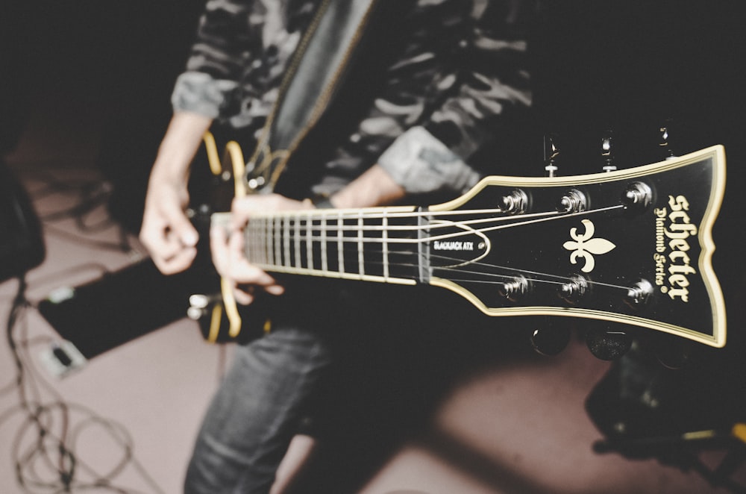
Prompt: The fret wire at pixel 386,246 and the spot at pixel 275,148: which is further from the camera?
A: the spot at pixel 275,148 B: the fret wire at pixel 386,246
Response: A

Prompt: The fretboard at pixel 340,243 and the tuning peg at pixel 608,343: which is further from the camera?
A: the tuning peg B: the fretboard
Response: B

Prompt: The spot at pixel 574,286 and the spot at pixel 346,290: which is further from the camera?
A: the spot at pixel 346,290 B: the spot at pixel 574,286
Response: A

